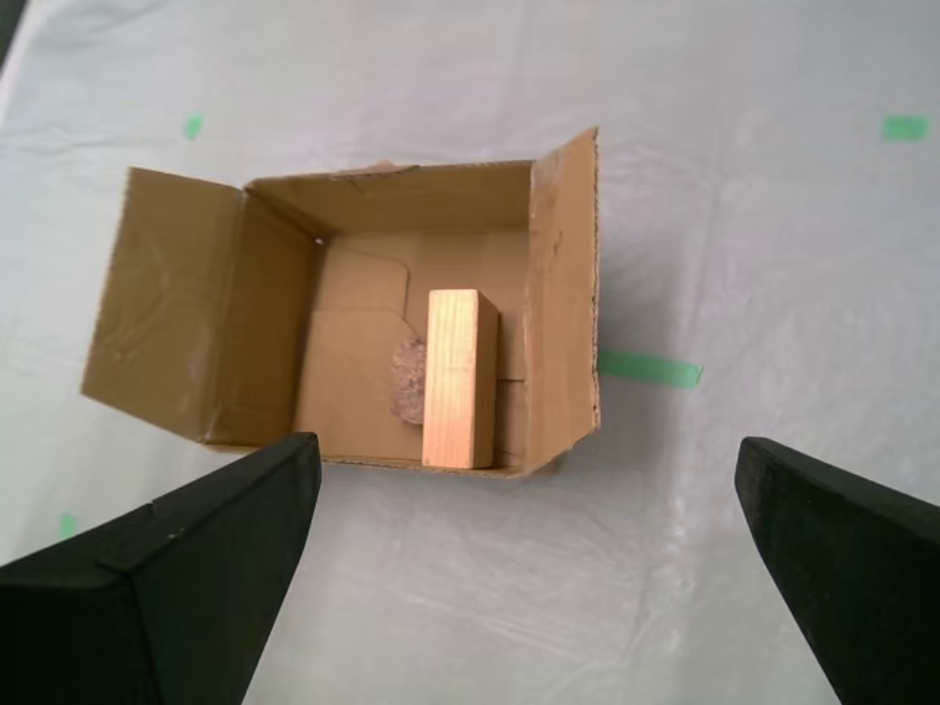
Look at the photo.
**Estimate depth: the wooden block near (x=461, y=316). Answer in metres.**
Approx. 0.38 metres.

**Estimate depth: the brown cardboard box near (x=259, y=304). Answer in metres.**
Approx. 0.43 metres.

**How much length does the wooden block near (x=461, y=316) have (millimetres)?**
Approx. 117 millimetres.

